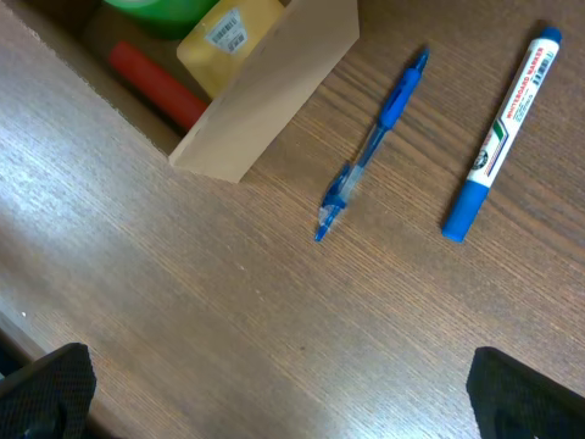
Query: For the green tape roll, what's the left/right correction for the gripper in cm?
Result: left: 8.0cm
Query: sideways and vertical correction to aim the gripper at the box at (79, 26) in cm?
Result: left: 16.6cm, up: 8.1cm
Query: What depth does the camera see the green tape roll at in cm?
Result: 27.1cm
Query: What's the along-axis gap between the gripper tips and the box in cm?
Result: 28.1cm
